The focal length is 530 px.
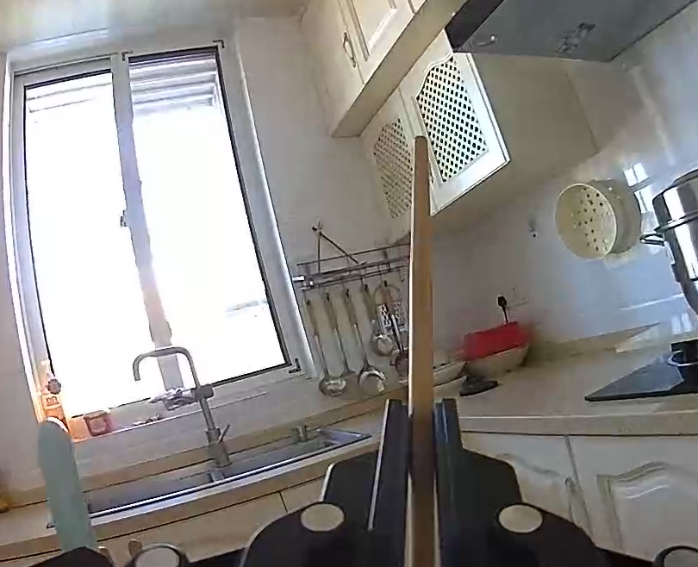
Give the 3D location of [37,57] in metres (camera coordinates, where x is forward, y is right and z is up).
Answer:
(1.682, -1.248, 0.860)

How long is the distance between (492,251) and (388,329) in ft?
1.560

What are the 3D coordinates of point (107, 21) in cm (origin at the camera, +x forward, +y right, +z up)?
(167.1, -93.6, 96.2)

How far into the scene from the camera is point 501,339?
67.77 inches

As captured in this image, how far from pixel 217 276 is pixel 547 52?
1275 millimetres

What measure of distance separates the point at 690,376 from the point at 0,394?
1800 mm

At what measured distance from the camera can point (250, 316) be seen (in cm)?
183.1

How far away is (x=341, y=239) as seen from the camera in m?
1.870

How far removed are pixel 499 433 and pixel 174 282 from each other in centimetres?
120.4

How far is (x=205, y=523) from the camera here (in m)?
0.996

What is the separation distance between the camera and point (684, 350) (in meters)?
0.806

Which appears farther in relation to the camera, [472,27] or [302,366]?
[302,366]

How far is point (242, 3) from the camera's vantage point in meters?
1.855

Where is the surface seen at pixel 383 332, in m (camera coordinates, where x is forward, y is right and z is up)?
(1.835, 0.117, -0.168)

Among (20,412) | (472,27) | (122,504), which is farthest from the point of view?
(20,412)

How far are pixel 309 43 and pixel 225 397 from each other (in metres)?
1.359

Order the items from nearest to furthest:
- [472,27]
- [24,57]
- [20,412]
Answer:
[472,27], [20,412], [24,57]

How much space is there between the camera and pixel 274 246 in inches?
72.49

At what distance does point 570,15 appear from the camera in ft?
3.134

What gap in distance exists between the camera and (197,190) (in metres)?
1.873

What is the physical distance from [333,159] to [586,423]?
4.614 feet

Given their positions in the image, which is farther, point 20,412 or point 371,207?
point 371,207

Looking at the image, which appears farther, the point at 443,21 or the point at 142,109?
the point at 142,109
